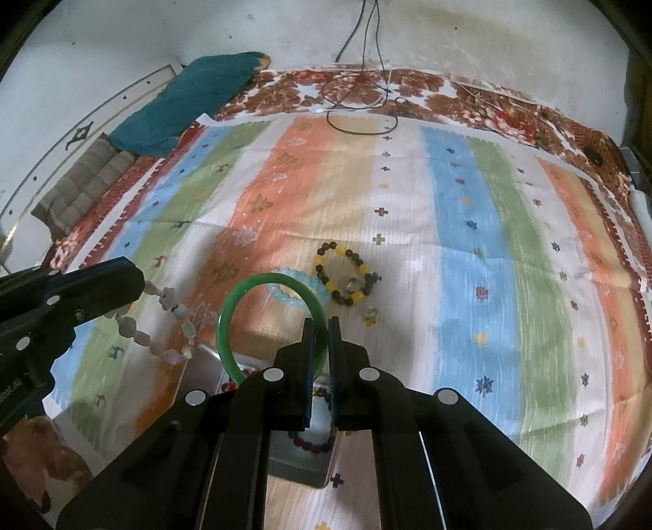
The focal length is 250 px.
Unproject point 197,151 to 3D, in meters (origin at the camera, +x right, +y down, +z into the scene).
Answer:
(-0.329, -0.298, 0.534)

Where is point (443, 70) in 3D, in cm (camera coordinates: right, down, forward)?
(41.3, -68.4, 59.5)

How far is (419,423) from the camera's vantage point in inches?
2.38

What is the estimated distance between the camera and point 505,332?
230 mm

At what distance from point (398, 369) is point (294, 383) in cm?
18.3

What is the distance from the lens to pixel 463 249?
0.296 metres

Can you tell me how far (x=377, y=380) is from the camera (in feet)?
0.240

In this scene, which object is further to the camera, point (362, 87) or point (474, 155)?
point (362, 87)

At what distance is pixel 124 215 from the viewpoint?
0.426 m

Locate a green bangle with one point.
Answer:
(225, 321)

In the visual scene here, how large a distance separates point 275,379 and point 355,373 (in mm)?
27

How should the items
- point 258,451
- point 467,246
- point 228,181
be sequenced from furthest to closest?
1. point 228,181
2. point 467,246
3. point 258,451

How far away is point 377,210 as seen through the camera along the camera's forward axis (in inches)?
13.81

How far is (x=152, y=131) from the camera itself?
55.0 centimetres

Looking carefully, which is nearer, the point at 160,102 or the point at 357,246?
the point at 357,246

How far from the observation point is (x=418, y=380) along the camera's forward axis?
216 millimetres

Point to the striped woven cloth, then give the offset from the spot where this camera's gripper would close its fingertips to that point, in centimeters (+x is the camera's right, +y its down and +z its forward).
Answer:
(468,244), offset (19.4, -6.7, 17.1)

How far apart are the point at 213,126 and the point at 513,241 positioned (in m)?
0.792

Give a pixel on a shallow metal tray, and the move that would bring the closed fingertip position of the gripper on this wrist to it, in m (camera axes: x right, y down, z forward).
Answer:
[299,468], offset (-0.025, 0.151, 0.048)

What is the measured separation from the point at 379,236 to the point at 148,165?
0.663 m

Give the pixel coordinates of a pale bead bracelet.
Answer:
[162,326]
